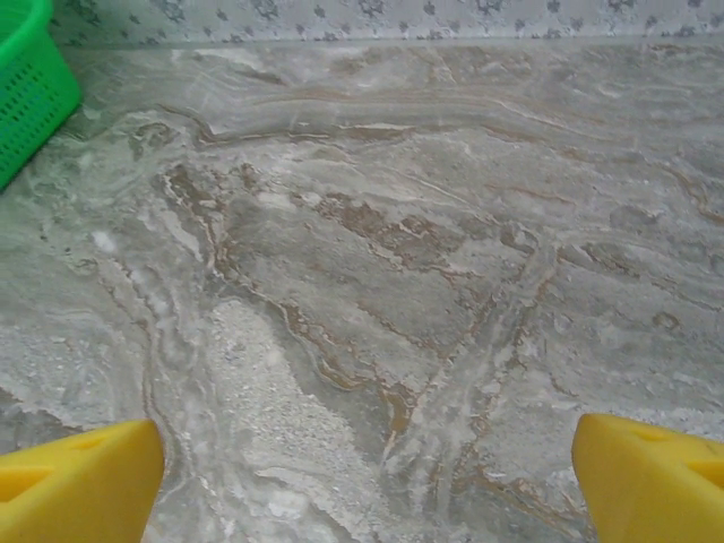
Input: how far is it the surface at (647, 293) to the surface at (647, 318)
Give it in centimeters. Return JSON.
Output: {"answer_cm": 1.8}
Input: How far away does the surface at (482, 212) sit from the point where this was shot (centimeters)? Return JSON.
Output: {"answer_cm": 33.4}
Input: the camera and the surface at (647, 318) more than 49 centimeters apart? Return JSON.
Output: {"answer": false}
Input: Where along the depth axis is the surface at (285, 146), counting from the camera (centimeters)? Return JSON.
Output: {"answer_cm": 39.9}
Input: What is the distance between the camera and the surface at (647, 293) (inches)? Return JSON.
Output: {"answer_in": 11.2}
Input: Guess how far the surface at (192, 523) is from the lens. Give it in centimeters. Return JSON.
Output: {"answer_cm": 26.6}
